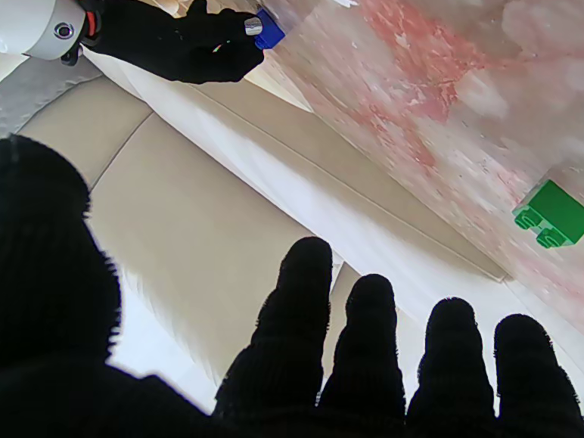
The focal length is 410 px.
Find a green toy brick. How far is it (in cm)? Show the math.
Pixel: (551, 214)
Opposite edges: (537, 235), (571, 197)
Span in the image = sqrt((571 - 537)^2 + (235 - 197)^2) = 51 px
Real span: about 2.9 cm
Distance = focal length * real span / span in the image = 410 * 2.9 / 51 = 23.3 cm
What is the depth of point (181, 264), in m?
0.558
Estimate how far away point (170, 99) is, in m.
0.635
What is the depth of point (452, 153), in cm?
30.7
